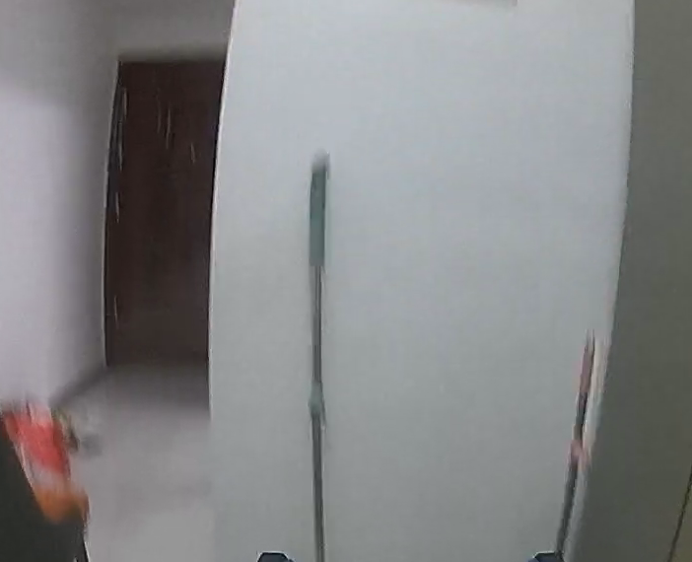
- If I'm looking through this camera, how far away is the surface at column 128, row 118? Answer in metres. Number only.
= 3.882
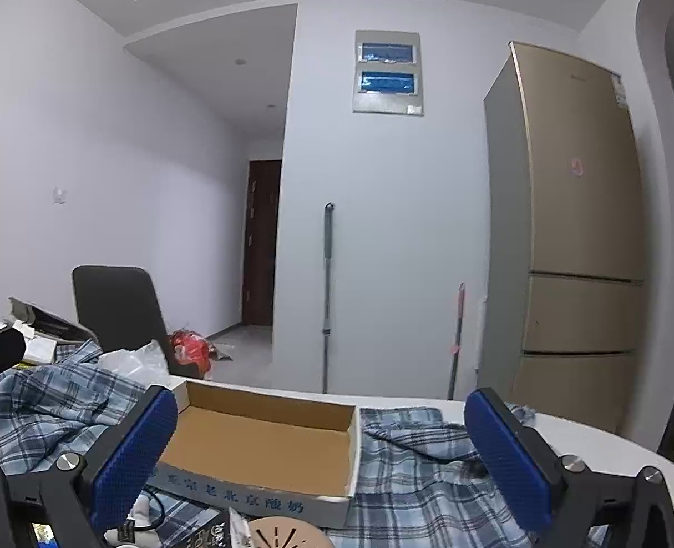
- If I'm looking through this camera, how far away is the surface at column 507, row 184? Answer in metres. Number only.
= 1.146
